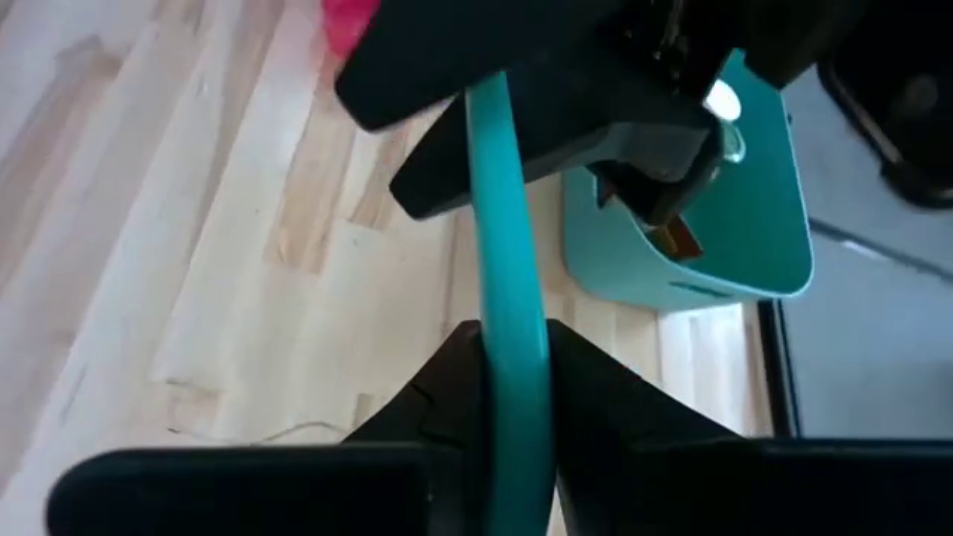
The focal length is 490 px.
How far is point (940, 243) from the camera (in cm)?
239.0
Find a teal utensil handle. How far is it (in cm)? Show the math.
Location: (514, 313)
Endpoints: (482, 305), (543, 302)
Size in pixels = √((543 - 482)² + (305 - 302)²) = 61 px
True size ≈ 1.1 cm
Distance from the camera = focal length · true size / size in pixels = 490 · 1.1 / 61 = 8.8 cm
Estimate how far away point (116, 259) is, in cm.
31.7
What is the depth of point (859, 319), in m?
1.958
